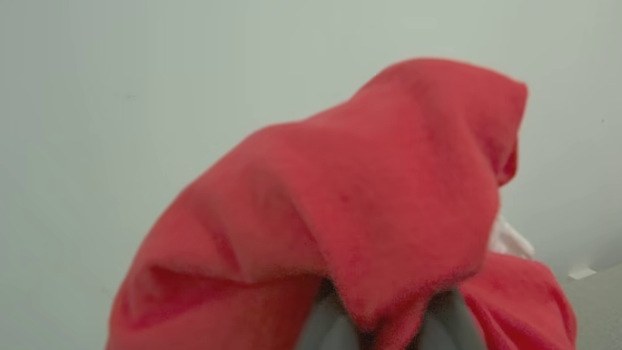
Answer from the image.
Comparing the surface at column 102, row 162 with the surface at column 468, row 28, the nearer to the camera is the surface at column 102, row 162.
The distance between the lens and the surface at column 565, row 117 is 845 mm.
Measured from the camera, the surface at column 290, row 103 sits behind the surface at column 0, row 92 by 124 mm.
Measured from the camera, the surface at column 566, row 52 is 798 mm away.
The distance between the lens and the surface at column 529, row 73 is 773 mm.
